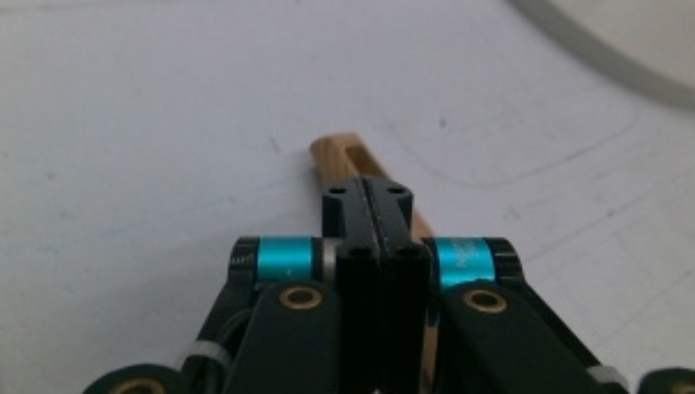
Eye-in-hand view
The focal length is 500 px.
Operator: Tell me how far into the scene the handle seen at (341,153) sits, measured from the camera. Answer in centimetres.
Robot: 13.6 centimetres.
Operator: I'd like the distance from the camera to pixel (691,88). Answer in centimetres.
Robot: 24.7 centimetres.
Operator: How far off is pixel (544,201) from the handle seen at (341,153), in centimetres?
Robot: 8.6 centimetres.
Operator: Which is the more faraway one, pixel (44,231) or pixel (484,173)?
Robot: Pixel (484,173).
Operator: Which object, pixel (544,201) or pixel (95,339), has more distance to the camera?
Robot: Pixel (544,201).
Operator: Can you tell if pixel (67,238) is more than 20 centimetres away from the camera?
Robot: No.
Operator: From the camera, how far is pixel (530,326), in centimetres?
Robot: 6.3 centimetres.
